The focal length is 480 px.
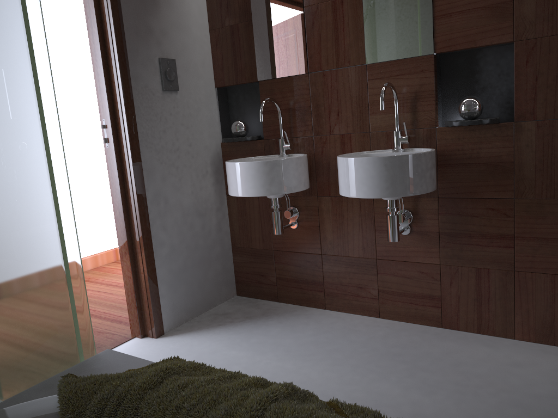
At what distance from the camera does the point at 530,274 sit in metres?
2.05

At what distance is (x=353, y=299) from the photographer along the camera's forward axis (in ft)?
8.38

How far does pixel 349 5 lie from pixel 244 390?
190 cm

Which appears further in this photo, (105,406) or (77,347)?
(77,347)

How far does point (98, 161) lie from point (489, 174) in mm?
3081

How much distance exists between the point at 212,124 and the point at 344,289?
119 cm

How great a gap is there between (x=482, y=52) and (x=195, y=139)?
1498mm

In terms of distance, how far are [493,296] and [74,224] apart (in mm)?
1772

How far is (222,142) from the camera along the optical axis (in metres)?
2.87

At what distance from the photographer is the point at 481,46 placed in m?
2.01

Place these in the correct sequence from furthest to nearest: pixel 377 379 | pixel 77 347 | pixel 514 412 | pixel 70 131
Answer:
pixel 70 131, pixel 377 379, pixel 514 412, pixel 77 347

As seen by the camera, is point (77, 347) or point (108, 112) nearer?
point (77, 347)

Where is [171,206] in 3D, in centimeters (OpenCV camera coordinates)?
(-56, -1, 255)

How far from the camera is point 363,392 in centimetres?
183

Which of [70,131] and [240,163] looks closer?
[240,163]

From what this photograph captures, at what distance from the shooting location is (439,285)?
228cm

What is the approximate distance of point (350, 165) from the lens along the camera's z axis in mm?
1982

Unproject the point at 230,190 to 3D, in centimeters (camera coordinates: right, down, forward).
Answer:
(-24, -9, 239)

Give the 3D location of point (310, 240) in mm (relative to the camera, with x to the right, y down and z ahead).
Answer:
(174, 174, 2634)

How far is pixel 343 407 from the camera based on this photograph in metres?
0.91

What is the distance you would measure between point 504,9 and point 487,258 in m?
1.04

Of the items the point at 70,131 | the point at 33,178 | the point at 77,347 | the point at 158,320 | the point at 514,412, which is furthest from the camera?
the point at 70,131

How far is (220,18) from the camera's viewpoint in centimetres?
269
